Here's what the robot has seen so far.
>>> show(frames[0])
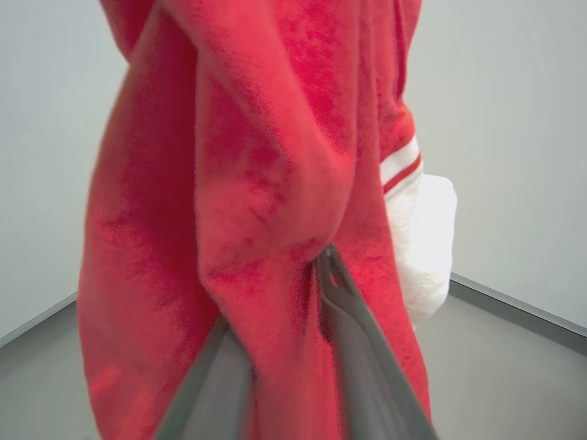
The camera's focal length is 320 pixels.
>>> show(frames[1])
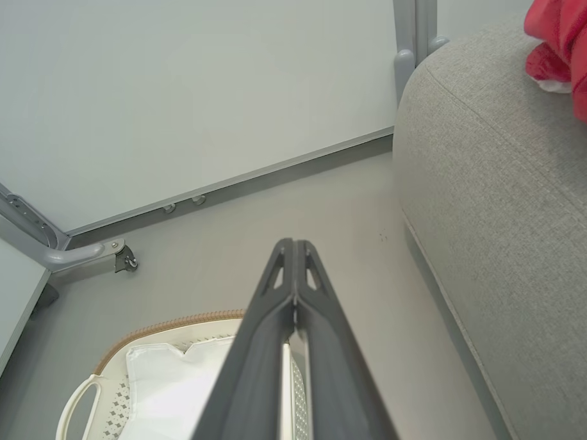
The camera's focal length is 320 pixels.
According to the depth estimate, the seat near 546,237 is 8 inches from the camera.
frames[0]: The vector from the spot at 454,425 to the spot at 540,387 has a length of 8 inches.
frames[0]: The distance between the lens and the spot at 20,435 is 18 inches.
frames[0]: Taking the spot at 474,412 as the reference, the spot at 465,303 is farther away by 8 inches.
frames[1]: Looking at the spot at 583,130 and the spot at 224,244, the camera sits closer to the spot at 583,130.
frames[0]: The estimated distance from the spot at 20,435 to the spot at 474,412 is 29 inches.
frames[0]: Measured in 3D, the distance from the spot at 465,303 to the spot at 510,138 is 15 inches.
